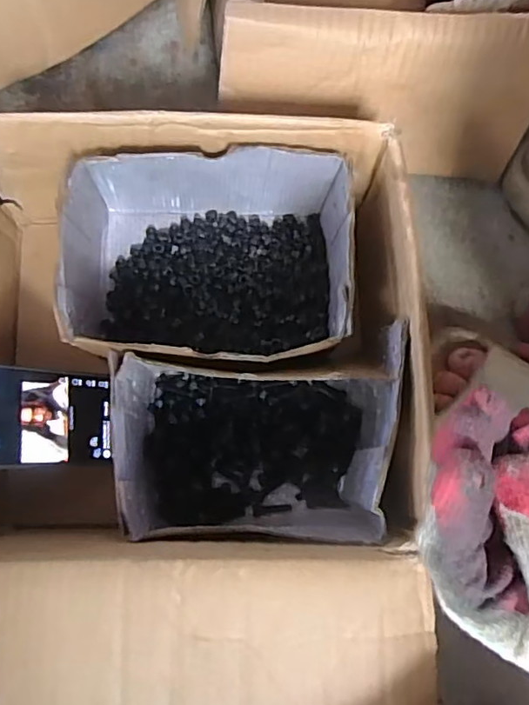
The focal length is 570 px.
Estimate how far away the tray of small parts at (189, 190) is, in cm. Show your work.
Edges: (58, 253), (353, 253)
True size ≈ 23.3 cm
Size in the image = 353 - 58 = 295 px
Distance from the camera = focal length × true size / size in the image = 570 × 23.3 / 295 = 45.0 cm
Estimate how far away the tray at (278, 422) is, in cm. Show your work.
Edges: (111, 432), (398, 432)
True size ≈ 21.3 cm
Size in the image = 398 - 111 = 287 px
Distance from the camera = focal length × true size / size in the image = 570 × 21.3 / 287 = 42.3 cm
